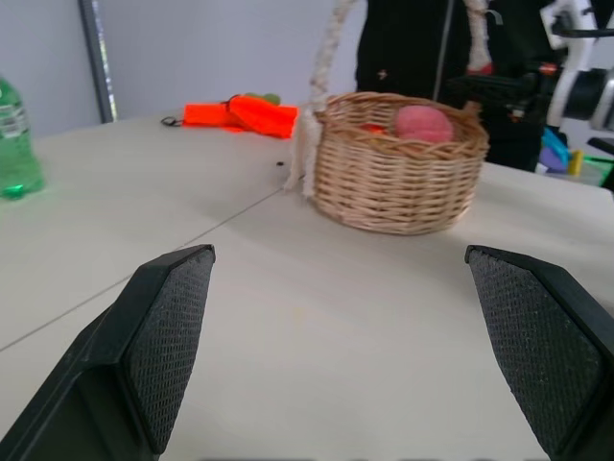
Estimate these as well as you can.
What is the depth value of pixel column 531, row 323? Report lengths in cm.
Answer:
About 7.4 cm from the camera.
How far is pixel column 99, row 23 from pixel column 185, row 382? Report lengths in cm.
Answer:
It comes to 101.7 cm.
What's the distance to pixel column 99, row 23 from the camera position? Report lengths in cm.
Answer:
It's roughly 84.6 cm from the lens.
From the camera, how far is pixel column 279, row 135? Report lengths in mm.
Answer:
Estimated at 686 mm.
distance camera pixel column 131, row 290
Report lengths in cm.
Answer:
It's roughly 7.0 cm from the lens.
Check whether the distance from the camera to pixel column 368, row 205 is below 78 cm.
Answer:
yes
